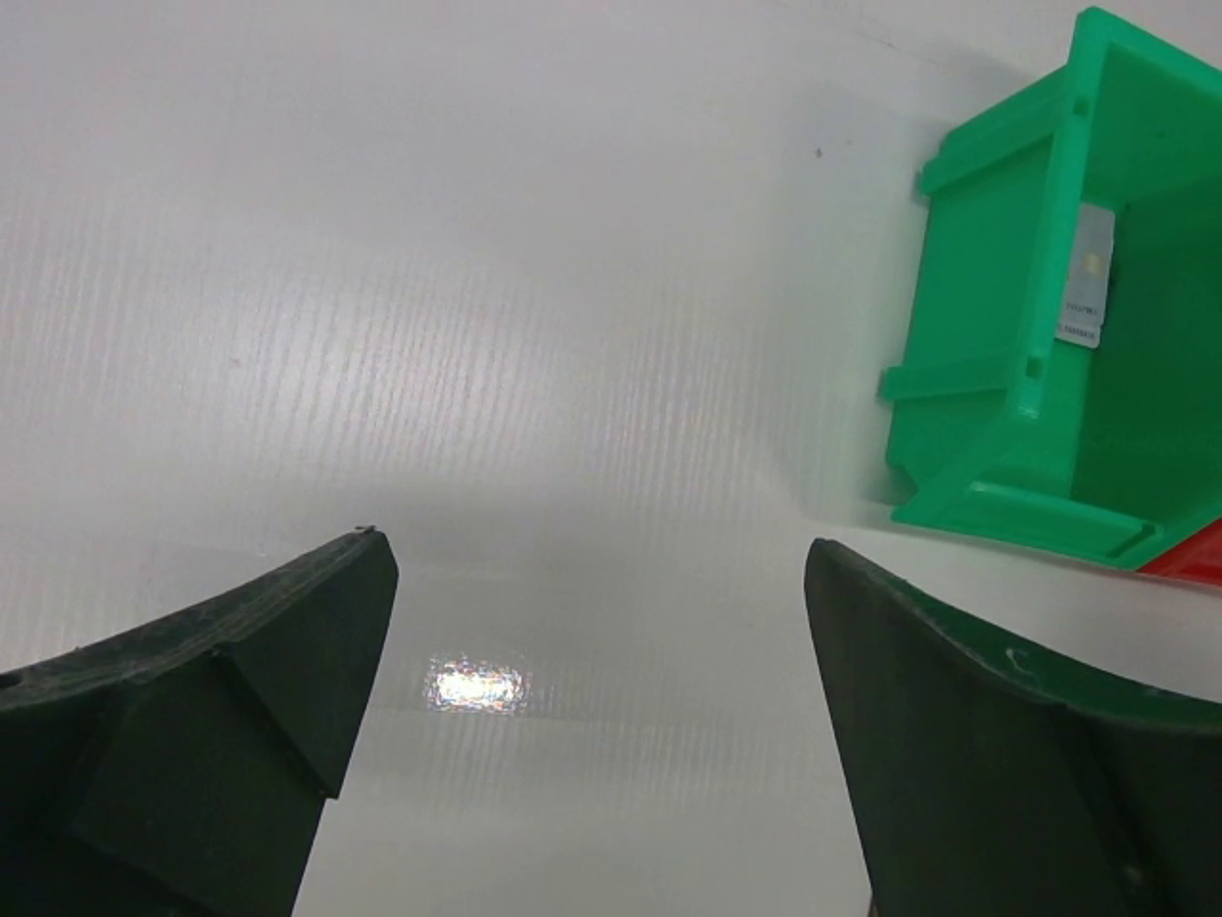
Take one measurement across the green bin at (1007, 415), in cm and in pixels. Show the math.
True size ~ 17.5 cm
Edges: (1052, 75), (1052, 549)
Size in pixels = 549 - 75 = 474 px
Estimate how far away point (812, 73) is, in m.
0.303
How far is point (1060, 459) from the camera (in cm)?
33.4
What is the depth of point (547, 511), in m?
0.274
